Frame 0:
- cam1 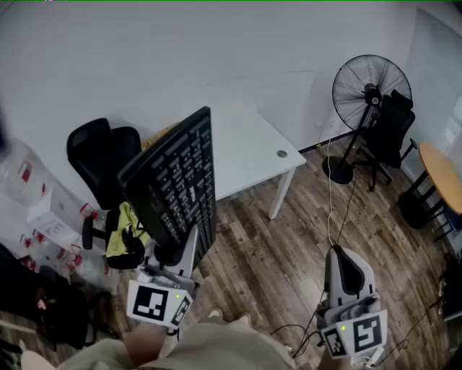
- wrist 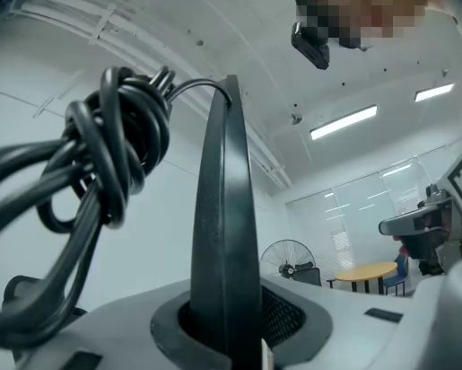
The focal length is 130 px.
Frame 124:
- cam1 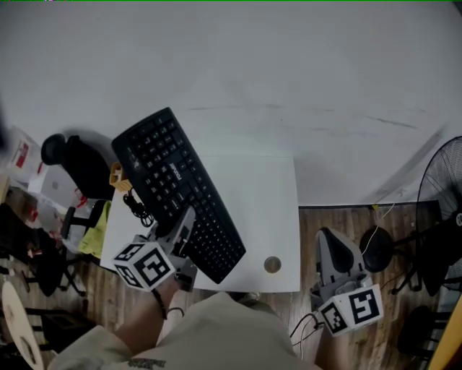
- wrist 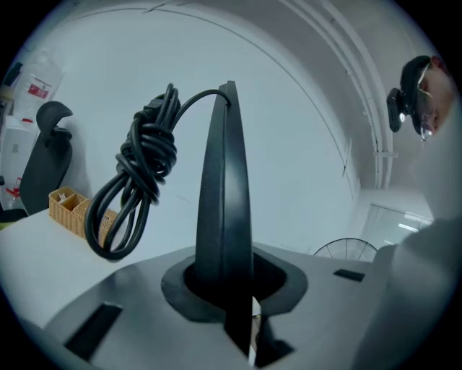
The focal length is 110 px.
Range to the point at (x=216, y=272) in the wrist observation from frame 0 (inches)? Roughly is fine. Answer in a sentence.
The camera sees the point at (x=216, y=272) in the wrist observation from frame 0 at a depth of 2 inches.
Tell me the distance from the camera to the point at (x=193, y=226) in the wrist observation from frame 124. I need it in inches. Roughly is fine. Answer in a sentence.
The point at (x=193, y=226) in the wrist observation from frame 124 appears at a camera distance of 18 inches.
